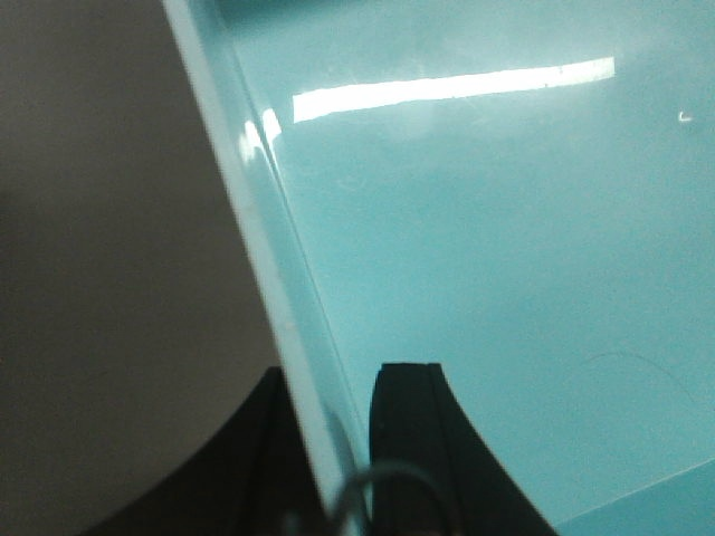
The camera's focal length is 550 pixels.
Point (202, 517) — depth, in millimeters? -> 65 mm, roughly.
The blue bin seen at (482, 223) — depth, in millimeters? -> 202 mm, roughly.
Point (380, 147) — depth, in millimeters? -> 197 mm, roughly.
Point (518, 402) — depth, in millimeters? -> 202 mm, roughly.
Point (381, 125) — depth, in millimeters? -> 197 mm, roughly.
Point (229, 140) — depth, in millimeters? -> 121 mm, roughly.
